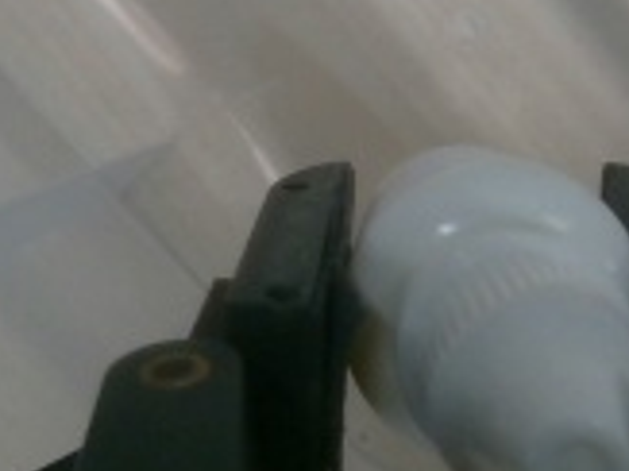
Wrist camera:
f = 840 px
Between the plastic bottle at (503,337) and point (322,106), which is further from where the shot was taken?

Point (322,106).

